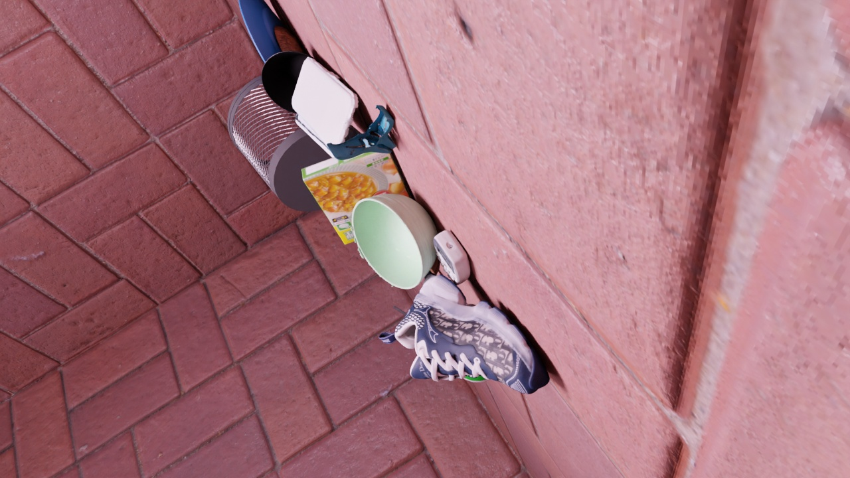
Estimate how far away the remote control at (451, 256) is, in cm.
85.1
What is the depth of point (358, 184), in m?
0.924
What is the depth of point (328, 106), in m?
0.920
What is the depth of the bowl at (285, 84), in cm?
105.8
